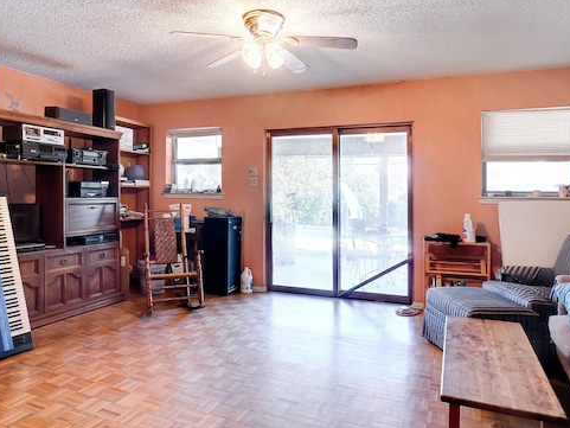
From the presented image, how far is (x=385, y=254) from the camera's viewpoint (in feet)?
14.6

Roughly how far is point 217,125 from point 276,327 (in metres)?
2.78

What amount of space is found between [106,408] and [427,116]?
3.80 m

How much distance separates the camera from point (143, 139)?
215 inches

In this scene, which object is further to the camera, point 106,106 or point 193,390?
point 106,106

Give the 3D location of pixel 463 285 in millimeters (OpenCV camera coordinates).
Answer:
(1760, 697, 3840)

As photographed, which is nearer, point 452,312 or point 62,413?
point 62,413

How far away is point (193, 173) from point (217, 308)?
2038 millimetres

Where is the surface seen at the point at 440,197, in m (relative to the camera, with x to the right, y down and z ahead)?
(1.64, -0.18, 4.13)

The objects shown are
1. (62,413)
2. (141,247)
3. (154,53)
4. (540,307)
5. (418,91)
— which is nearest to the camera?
(62,413)

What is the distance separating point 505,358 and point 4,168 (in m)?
4.35

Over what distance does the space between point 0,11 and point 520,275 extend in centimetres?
439

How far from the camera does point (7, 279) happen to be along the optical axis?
3.09 m

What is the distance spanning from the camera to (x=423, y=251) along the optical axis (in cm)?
419

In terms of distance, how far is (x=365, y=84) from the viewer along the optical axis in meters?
4.34

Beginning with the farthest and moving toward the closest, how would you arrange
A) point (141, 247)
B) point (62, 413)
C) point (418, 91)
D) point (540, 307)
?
point (141, 247), point (418, 91), point (540, 307), point (62, 413)

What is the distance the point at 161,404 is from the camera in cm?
225

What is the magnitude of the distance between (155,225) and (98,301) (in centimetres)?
96

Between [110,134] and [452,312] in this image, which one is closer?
[452,312]

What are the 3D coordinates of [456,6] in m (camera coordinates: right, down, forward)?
(1.11, -1.33, 2.49)

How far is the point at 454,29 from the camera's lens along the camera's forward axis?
284cm

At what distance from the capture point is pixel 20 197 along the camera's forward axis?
155 inches

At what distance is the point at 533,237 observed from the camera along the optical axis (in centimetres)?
365
